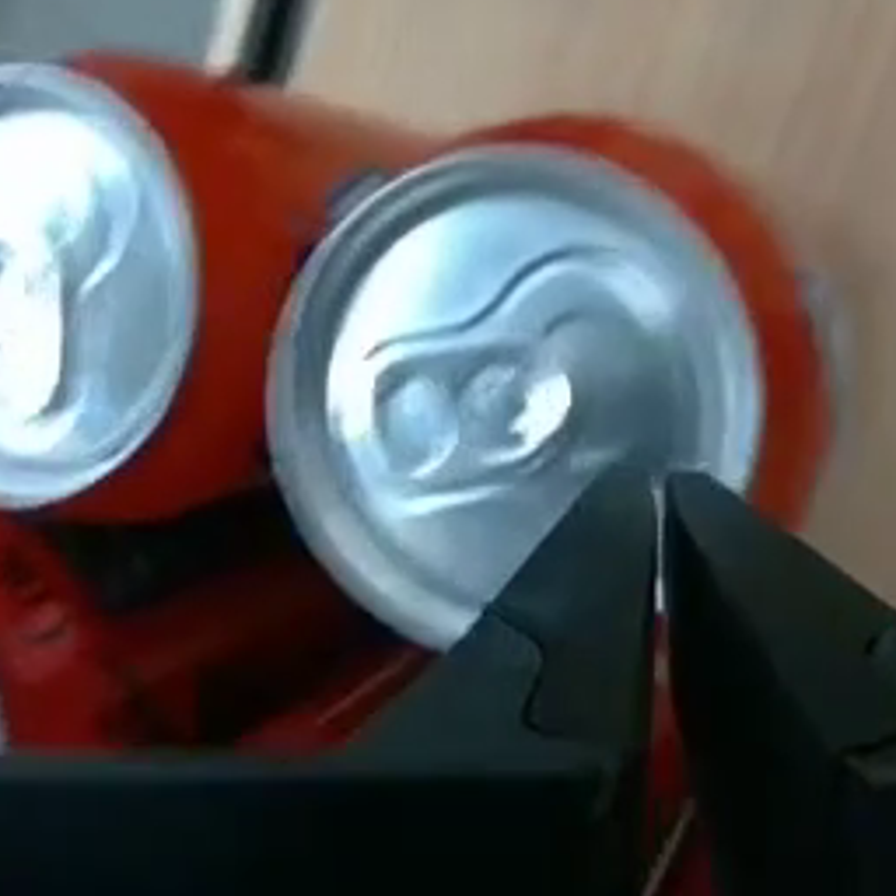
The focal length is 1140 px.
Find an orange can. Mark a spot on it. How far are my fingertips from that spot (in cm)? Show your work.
Where the fingertips would meet: at (657, 517), depth ≈ 11.0 cm
Orange can: at (96, 201), depth ≈ 13.7 cm
Forward = object depth - fingertip depth = 13.7 - 11.0 = 2.7 cm
Right of the fingertips ≈ -6.5 cm
Down from the fingertips ≈ -3.3 cm
Total distance = √(forward² + right² + down²) = √(2.7² + (-6.5)² + (-3.3)²) = 7.8 cm
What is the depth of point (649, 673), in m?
0.068
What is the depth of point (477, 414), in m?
0.117
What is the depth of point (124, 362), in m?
0.136
